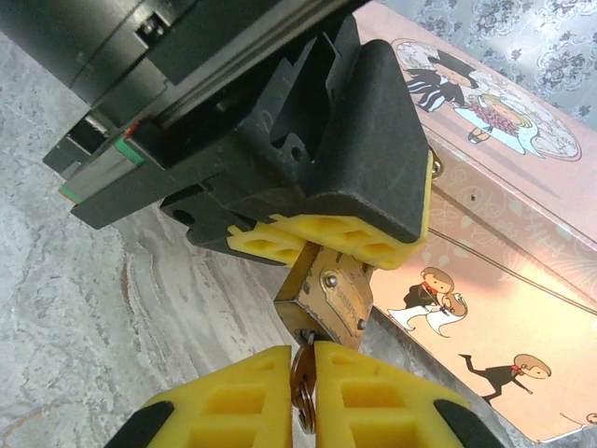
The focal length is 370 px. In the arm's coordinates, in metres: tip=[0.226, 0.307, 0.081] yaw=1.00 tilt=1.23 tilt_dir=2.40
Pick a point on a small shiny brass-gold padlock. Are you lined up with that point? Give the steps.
Small shiny brass-gold padlock: at (328, 297)
Where the gripper would land if lowered straight down: (229, 426)
Error right in the image ≈ 0.002 m
Error up in the image ≈ 0.013 m
Image right, in the arm's axes = (cos(yaw), sin(yaw)) = (cos(1.00), sin(1.00)) = (0.540, 0.841)
Image up, in the arm's axes = (-sin(yaw), cos(yaw)) = (-0.841, 0.540)
Move = error right × image right + error up × image up = 0.002 × (0.540, 0.841) + 0.013 × (-0.841, 0.540) = (-0.010, 0.009) m
Target = tip + move = (0.226, 0.307) + (-0.010, 0.009) = (0.216, 0.316) m
Length of the move = √((-0.010)² + 0.009²) = 0.013 m
Lined up (within 0.02 m)? 0.013 < 0.02, so yes
